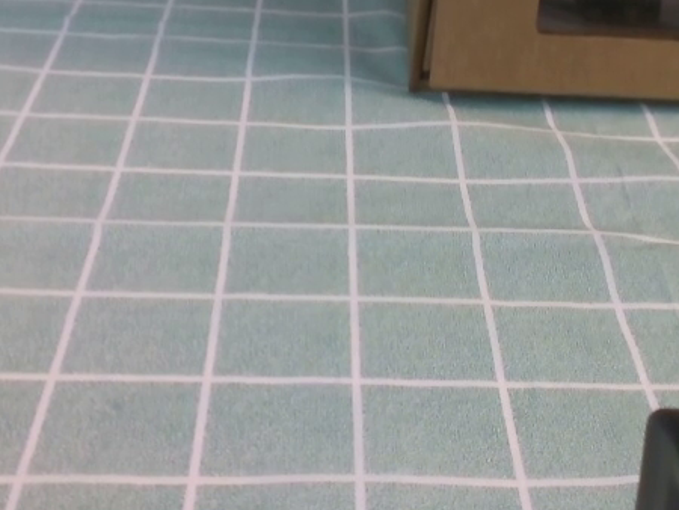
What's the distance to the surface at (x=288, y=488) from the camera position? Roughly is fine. From the lens, the surface at (x=288, y=488) is about 255 millimetres away.
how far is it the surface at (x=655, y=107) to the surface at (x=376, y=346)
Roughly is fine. The vector from the surface at (x=655, y=107) to the surface at (x=376, y=346) has a length of 215 millimetres.
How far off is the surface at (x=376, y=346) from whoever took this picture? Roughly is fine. The camera sees the surface at (x=376, y=346) at a depth of 301 millimetres.
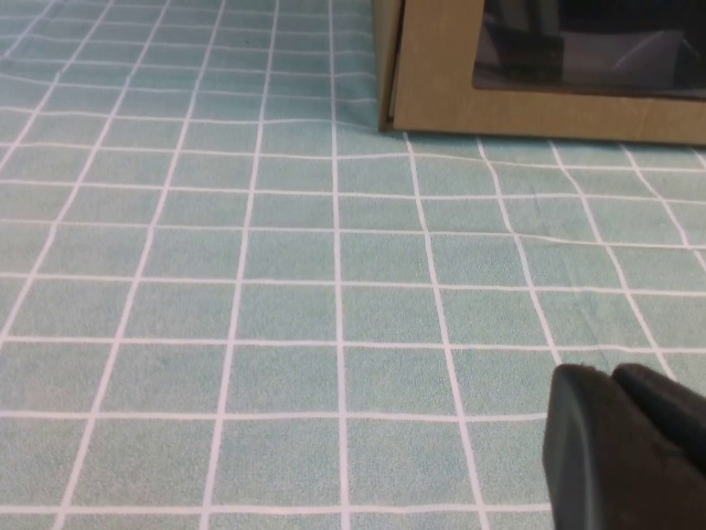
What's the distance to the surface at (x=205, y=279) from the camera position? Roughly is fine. From the lens, the surface at (x=205, y=279) is about 315 millimetres away.
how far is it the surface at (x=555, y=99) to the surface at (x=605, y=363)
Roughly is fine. The vector from the surface at (x=555, y=99) to the surface at (x=605, y=363) has a length of 190 millimetres.
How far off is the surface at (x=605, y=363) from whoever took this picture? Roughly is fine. The camera sees the surface at (x=605, y=363) at a depth of 289 millimetres.
